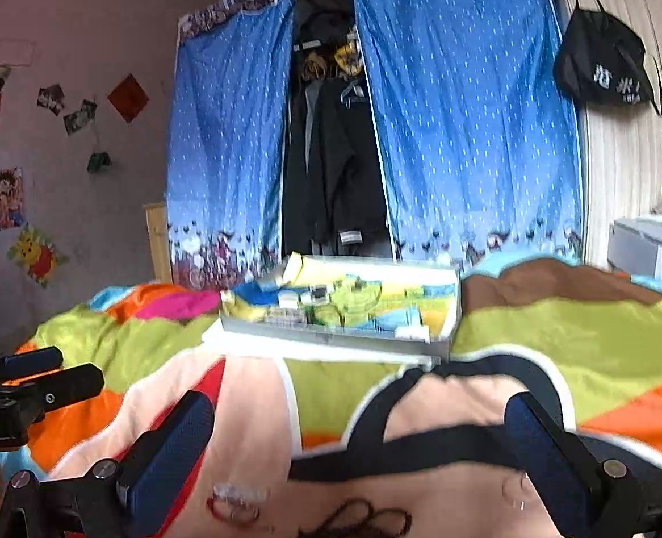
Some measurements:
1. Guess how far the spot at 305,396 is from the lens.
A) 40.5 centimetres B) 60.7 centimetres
A
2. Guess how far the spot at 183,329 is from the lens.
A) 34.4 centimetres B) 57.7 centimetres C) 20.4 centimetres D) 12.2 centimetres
B
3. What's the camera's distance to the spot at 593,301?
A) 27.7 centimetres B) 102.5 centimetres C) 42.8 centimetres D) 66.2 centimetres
C
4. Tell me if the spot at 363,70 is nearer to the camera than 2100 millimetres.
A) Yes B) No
A
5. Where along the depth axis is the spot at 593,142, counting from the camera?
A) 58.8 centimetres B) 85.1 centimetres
B
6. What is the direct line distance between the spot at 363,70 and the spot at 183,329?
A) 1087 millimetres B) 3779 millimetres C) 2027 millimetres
A
